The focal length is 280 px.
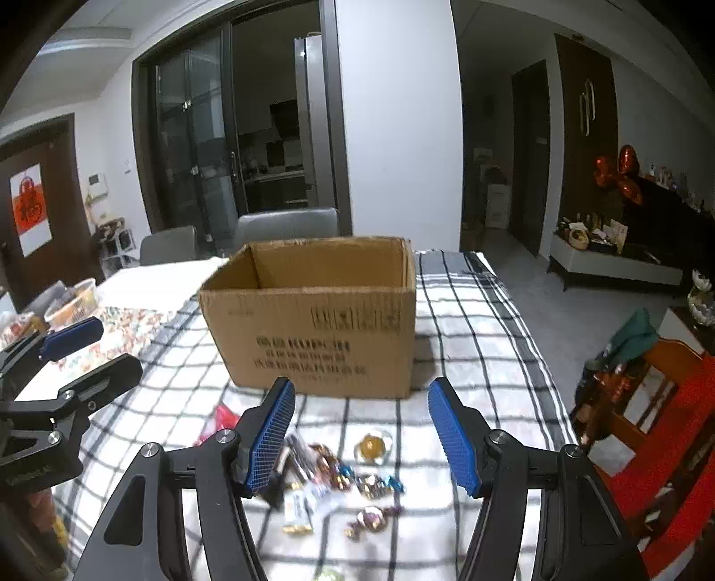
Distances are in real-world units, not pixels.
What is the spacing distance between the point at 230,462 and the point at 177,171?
7.038 ft

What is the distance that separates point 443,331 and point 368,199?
114.2 centimetres

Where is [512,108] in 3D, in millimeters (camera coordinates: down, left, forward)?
(-2458, -1858, 2341)

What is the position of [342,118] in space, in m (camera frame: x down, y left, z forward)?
(-0.956, 0.098, 1.148)

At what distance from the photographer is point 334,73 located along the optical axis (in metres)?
1.01

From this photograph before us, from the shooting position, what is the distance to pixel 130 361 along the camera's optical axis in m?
0.10

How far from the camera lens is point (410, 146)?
1195 millimetres

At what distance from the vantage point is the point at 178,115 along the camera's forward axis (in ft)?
3.99

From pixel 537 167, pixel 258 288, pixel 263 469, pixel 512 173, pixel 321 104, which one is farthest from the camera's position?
pixel 512 173

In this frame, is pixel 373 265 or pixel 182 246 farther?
pixel 182 246

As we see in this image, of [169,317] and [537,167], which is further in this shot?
[537,167]

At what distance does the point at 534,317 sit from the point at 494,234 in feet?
5.77

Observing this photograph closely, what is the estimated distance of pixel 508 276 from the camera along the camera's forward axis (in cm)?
208.0

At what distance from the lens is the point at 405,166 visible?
125.9cm

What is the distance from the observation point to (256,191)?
10.777 ft

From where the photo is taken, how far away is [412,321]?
0.25 metres

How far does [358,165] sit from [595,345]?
5.941ft

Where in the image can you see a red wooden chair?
(657,424)
